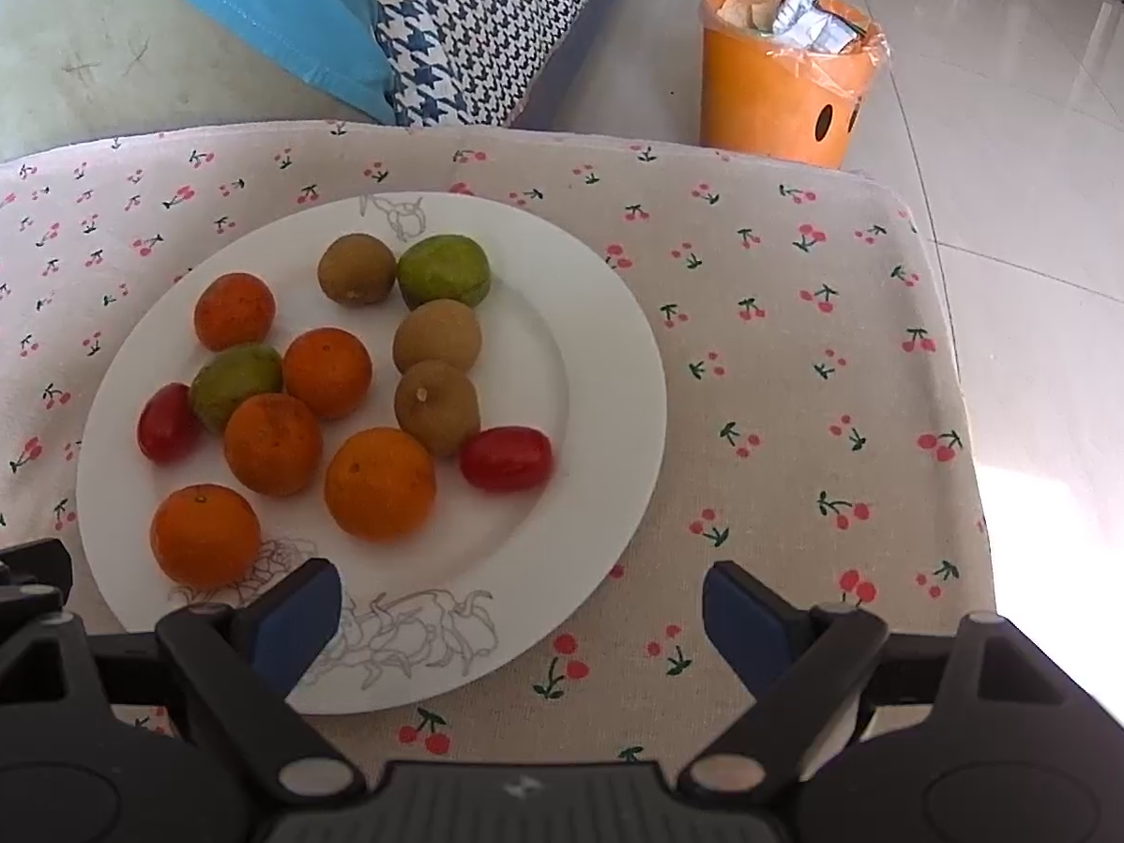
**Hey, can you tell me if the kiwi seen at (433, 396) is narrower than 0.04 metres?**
yes

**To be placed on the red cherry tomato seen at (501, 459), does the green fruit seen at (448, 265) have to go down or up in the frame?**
down

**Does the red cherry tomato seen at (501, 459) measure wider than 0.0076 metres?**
yes

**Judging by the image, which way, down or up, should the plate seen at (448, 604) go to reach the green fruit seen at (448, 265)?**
up

